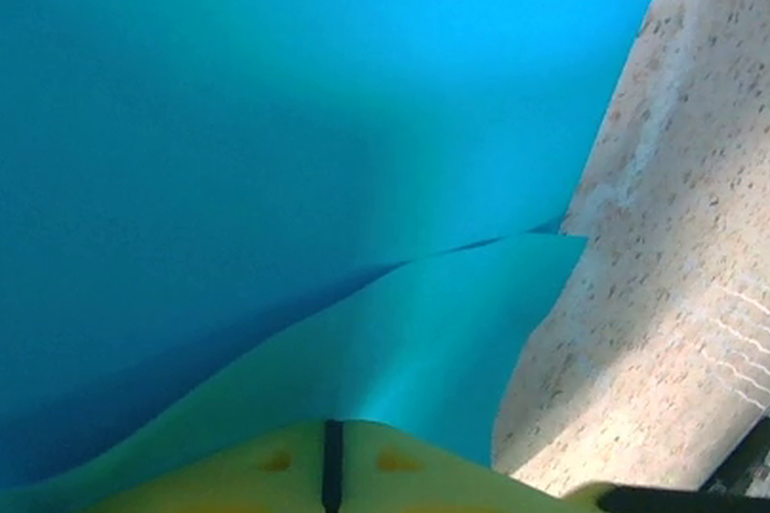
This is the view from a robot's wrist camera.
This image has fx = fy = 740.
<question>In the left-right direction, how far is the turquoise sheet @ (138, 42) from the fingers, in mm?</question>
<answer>Left: 14 mm</answer>
